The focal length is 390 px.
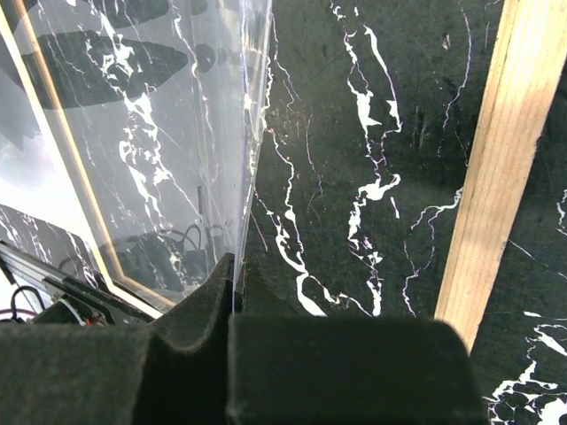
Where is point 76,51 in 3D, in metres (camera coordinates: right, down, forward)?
(-0.146, -0.114, 0.261)

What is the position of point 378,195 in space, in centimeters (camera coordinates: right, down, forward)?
(4.5, -0.8, 18.7)

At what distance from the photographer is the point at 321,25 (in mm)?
162

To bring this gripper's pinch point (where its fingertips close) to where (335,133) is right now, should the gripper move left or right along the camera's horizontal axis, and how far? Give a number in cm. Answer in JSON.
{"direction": "right", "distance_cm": 4.2}

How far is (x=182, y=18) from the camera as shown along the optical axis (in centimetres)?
19.8

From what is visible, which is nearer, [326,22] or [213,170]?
[326,22]

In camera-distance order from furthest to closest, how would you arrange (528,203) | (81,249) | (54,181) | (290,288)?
(81,249) → (54,181) → (290,288) → (528,203)

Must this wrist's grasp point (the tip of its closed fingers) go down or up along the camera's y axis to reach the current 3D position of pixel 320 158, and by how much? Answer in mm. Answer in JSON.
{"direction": "up", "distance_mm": 46}

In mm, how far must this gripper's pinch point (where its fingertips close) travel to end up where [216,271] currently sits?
31

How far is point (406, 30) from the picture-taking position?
146 millimetres

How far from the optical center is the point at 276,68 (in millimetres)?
183

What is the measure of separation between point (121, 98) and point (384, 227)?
195mm

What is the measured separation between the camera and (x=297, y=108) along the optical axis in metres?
0.188

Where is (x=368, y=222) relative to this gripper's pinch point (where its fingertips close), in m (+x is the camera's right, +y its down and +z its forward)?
(0.060, -0.014, 0.050)

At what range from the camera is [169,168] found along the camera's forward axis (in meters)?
0.269

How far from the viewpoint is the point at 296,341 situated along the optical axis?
33 mm

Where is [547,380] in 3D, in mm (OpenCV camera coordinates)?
(124, 79, 186)

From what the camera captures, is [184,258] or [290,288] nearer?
[290,288]

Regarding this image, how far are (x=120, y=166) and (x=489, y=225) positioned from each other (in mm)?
261

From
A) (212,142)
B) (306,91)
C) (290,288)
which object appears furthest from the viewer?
(290,288)

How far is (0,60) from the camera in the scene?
322 millimetres

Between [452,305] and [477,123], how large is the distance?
0.091 m

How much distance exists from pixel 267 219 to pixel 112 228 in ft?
0.677

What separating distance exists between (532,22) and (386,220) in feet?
0.316

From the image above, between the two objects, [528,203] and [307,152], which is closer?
[528,203]

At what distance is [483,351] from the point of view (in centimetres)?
19.8

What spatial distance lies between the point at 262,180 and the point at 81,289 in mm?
433
